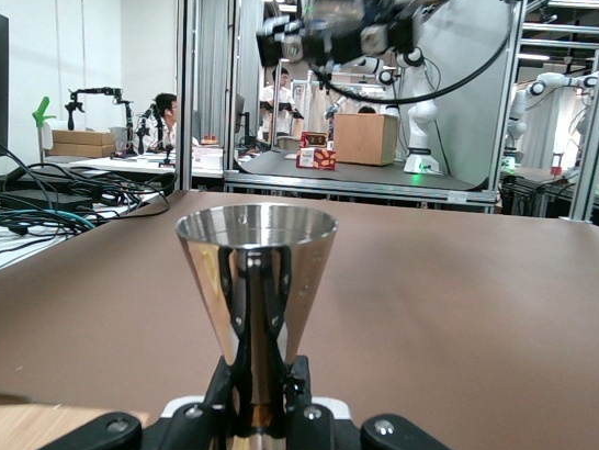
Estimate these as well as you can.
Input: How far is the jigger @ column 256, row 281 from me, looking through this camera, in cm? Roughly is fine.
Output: 11 centimetres
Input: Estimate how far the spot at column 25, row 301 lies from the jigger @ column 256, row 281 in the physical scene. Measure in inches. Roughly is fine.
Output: 18 inches
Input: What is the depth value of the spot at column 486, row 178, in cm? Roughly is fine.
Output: 188 centimetres
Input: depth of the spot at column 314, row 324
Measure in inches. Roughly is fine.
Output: 18 inches
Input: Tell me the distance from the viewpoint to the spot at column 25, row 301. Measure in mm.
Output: 456 millimetres
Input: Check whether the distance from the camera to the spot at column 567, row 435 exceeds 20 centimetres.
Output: yes
